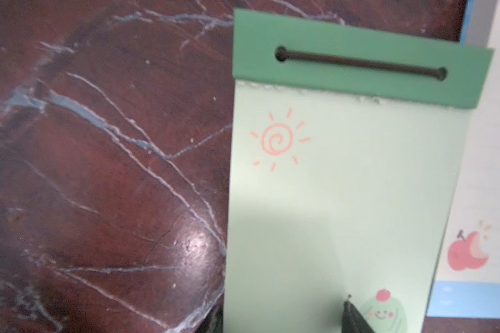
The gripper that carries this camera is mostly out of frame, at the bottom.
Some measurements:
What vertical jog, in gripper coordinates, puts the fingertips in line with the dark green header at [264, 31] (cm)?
The gripper should go 9.9cm up.

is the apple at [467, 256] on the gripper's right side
Yes.

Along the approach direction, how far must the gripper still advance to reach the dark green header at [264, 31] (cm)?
About 2.3cm.

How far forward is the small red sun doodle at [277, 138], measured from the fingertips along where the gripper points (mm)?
About 17mm, forward only.

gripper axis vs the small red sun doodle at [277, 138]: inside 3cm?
No.

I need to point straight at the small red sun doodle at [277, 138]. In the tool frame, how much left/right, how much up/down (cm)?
Shift 0.2cm to the left and 6.8cm up.

